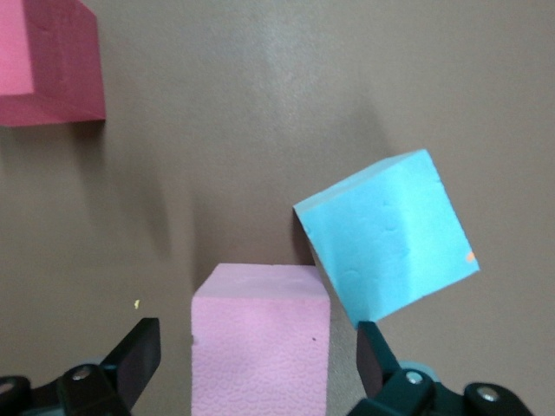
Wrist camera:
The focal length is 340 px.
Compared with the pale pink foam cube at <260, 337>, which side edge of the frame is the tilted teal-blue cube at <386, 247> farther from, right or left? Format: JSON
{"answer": "left"}
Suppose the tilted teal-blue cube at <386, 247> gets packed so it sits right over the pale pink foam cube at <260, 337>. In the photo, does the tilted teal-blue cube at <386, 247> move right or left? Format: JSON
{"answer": "left"}
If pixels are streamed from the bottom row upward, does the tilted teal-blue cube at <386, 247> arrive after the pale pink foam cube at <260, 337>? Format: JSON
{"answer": "yes"}
